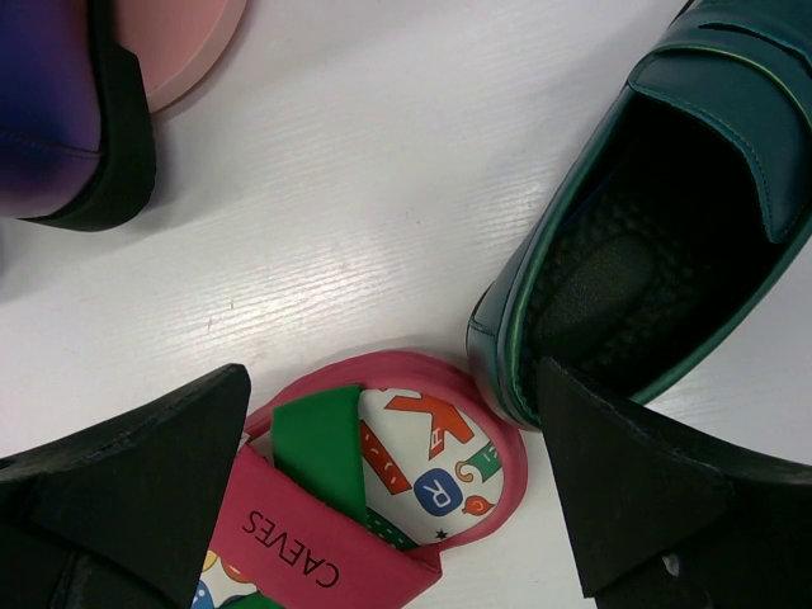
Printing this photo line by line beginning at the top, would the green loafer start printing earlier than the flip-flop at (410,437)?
yes
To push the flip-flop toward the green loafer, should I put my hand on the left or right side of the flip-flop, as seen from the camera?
left
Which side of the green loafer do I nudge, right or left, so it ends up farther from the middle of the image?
left
